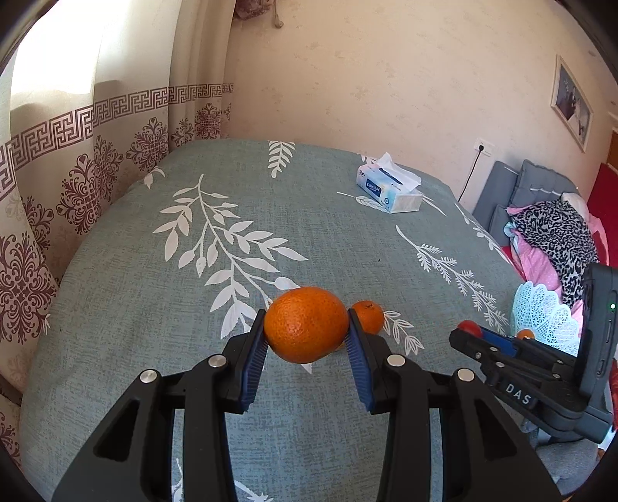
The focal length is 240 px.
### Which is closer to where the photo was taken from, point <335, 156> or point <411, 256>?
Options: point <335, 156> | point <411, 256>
point <411, 256>

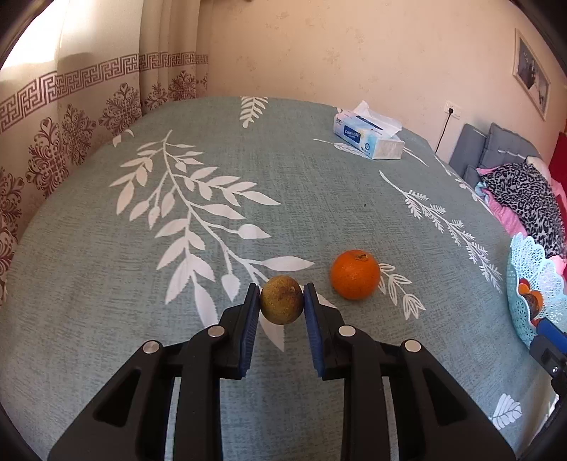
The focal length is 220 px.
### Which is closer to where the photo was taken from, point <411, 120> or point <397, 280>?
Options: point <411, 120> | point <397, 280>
point <397, 280>

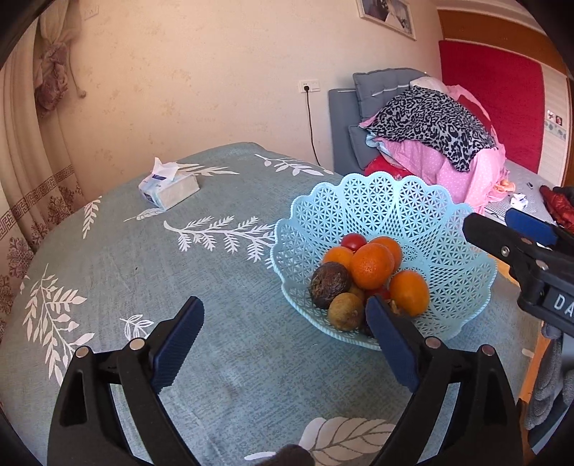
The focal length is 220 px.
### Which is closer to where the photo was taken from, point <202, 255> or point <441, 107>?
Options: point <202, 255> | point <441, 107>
point <202, 255>

